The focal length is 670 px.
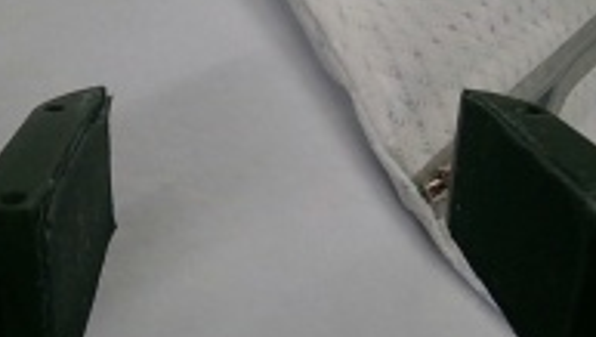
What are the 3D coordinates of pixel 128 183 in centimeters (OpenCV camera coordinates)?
(-3.7, 0.3, 14.2)

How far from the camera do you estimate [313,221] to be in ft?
0.514

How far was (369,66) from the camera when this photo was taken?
17.3 cm

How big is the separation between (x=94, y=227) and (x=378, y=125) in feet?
0.298

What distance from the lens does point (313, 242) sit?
155 millimetres

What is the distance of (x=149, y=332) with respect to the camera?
134mm

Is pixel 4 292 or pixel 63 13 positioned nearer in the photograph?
pixel 4 292

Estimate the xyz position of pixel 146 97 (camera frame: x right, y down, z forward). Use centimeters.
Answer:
(-3.5, -1.6, 15.0)

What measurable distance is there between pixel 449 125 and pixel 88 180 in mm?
111

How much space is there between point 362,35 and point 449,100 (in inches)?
1.11

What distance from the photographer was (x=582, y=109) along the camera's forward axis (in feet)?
0.664

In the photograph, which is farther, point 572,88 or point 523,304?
point 572,88

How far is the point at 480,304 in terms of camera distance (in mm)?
167

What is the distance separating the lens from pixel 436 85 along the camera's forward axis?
18.0 centimetres

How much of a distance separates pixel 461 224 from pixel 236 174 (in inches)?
2.31

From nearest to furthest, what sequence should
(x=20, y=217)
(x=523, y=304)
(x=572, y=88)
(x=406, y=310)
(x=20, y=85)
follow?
(x=20, y=217) < (x=523, y=304) < (x=20, y=85) < (x=406, y=310) < (x=572, y=88)

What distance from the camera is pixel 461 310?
165 millimetres

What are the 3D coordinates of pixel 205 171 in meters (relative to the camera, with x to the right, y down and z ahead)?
(-0.021, 0.001, 0.150)

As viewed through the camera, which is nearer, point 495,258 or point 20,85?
point 495,258

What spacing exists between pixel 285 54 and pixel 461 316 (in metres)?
0.075

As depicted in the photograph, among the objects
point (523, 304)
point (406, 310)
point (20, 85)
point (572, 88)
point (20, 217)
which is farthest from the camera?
point (572, 88)

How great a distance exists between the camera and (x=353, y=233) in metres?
0.160
